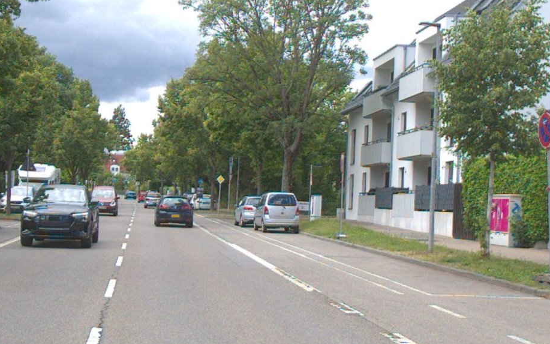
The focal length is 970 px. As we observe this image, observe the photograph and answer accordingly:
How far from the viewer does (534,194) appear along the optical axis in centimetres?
3112

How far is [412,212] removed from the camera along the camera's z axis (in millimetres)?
47090

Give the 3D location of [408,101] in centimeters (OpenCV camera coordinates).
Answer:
(667, -340, 4992)

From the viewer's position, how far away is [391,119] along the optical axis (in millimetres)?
58647

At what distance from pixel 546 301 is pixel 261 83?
38481mm

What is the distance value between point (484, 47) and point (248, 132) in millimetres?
39616

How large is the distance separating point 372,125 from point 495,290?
140ft

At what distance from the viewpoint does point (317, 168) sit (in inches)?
2773

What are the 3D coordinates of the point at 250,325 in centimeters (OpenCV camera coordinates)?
(-30, 176, 1174)

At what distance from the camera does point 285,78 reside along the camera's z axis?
63316 millimetres

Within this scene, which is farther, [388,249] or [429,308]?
[388,249]

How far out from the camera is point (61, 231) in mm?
26197

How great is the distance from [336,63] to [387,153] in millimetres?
5719

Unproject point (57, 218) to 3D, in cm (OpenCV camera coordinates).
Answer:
(-591, 120, 2600)

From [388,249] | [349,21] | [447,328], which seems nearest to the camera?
[447,328]

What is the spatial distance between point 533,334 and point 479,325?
0.78m

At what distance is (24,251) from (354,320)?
13817mm

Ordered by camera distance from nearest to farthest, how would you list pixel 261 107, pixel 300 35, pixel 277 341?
pixel 277 341 → pixel 300 35 → pixel 261 107

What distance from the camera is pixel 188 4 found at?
55240 mm

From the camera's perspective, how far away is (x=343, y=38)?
2086 inches

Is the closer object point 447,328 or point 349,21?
point 447,328

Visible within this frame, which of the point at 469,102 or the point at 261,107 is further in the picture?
the point at 261,107

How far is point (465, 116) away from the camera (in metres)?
22.9
